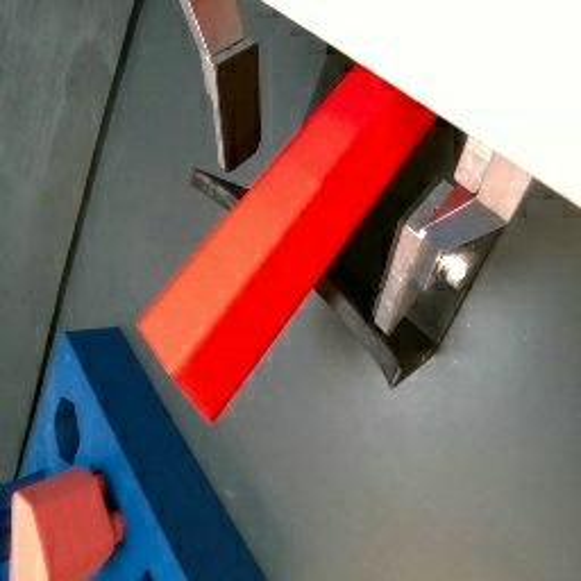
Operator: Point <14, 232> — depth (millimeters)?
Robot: 356 millimetres
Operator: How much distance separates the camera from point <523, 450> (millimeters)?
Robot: 163 millimetres
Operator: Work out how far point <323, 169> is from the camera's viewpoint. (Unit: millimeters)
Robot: 131 millimetres
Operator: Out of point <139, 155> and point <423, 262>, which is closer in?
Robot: point <423, 262>
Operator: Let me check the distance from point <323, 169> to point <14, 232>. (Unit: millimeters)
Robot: 364 millimetres
